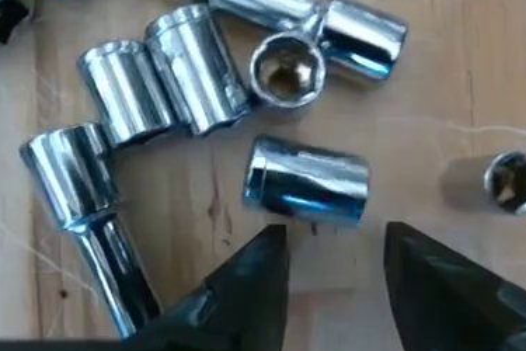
required jaw opening for the chrome socket at pixel (306,186): 1.5 cm
measured depth of the chrome socket at pixel (306,186): 9.1 cm
the chrome socket at pixel (306,186) end-to-end length: 2.5 cm
